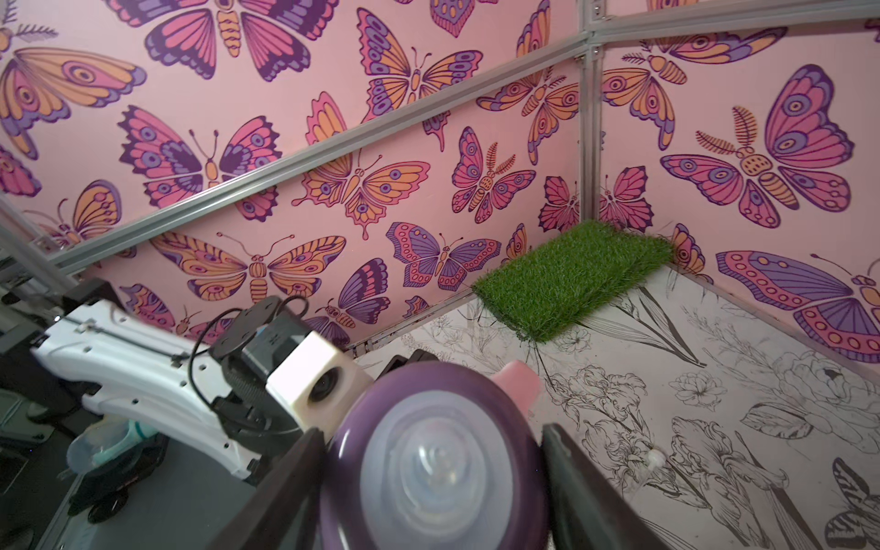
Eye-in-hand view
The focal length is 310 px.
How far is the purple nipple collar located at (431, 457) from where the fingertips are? The purple nipple collar located at (431, 457) is located 10 millimetres from the end effector's fingertips.
